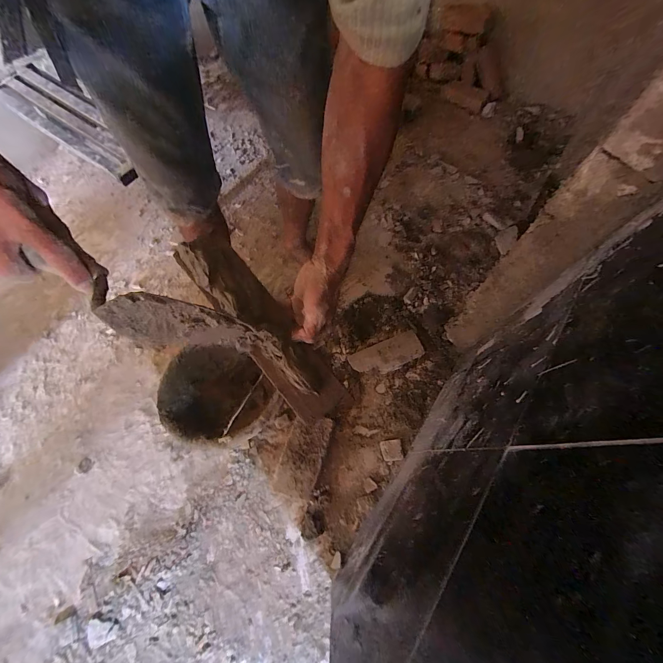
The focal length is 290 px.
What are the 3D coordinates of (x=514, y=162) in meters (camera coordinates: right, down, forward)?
(0.651, -0.601, 1.042)

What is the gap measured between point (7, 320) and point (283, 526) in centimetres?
98.3

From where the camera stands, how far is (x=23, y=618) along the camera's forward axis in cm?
60.4

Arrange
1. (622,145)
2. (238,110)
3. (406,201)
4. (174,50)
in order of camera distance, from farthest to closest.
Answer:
(238,110)
(406,201)
(174,50)
(622,145)

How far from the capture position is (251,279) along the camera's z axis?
397 millimetres

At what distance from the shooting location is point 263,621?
59.4 centimetres

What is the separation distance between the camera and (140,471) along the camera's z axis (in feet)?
2.306

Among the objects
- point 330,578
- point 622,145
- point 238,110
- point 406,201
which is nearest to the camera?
point 622,145

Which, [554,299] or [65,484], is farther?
[65,484]

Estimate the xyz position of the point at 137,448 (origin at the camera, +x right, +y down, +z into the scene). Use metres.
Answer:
(-0.474, 0.285, 0.718)

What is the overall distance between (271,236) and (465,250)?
0.614 metres

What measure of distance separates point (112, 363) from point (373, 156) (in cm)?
84.8

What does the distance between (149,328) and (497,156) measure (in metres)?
1.278

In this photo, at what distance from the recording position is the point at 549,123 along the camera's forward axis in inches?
37.83

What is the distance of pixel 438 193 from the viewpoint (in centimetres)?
100.5

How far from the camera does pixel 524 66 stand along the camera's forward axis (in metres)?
0.948

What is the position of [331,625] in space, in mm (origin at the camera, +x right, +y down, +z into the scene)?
(0, 596, 595)

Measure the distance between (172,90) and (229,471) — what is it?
0.727 meters

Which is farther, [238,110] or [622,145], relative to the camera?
[238,110]

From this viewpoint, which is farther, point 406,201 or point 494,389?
point 406,201

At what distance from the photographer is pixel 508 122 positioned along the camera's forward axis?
1.041 m

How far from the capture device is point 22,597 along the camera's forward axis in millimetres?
615

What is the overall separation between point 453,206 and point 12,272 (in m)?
1.067
